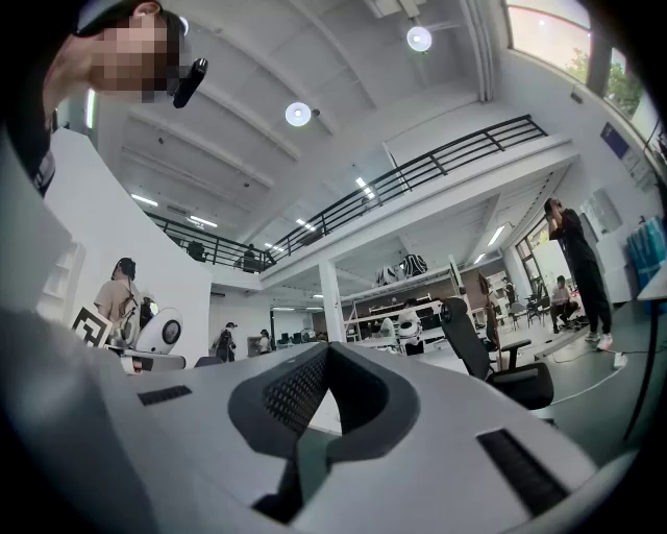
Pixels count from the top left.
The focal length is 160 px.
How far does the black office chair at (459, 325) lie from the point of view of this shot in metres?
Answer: The black office chair at (459, 325) sits about 0.88 m away.
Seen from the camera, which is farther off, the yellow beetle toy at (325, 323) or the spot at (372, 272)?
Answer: I can't spot any yellow beetle toy.
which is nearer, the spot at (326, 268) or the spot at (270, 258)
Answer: The spot at (326, 268) is closer to the camera.
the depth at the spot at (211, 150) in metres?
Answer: 3.54 m or so.
